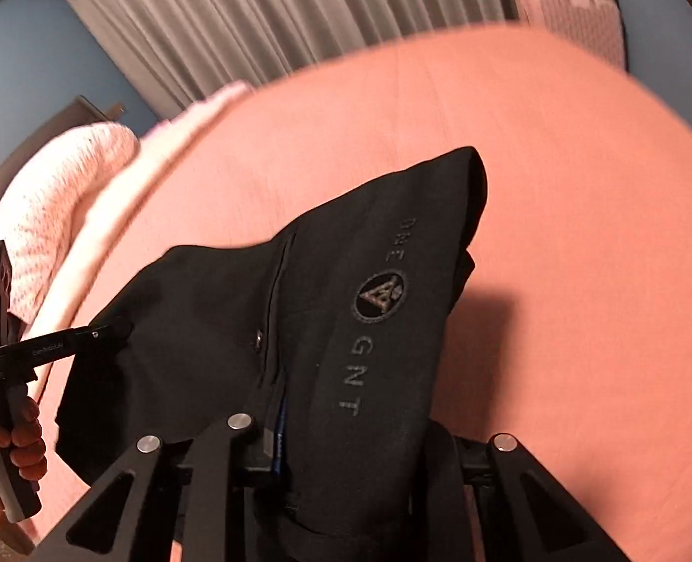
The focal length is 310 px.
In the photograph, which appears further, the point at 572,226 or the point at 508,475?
the point at 572,226

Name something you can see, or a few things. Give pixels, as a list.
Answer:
- printed logo (380, 295)

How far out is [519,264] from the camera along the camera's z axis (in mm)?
191

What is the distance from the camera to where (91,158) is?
0.686 m

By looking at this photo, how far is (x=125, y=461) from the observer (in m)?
0.053

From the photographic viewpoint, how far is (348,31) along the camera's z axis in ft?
3.508

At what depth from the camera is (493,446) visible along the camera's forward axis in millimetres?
68

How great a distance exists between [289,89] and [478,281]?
83.7 centimetres

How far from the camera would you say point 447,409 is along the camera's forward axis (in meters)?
0.153

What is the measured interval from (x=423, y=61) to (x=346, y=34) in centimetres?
86.1

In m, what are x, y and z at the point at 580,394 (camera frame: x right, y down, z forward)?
(0.134, 0.063, 0.126)

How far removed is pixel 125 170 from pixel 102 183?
0.101 metres

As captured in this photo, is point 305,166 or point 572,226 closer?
point 572,226

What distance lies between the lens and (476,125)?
0.311 m

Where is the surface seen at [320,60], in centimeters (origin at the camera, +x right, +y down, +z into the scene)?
(-10.7, -107.7, 120.8)

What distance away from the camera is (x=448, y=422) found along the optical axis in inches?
5.83

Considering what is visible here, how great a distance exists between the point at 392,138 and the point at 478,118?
118 mm
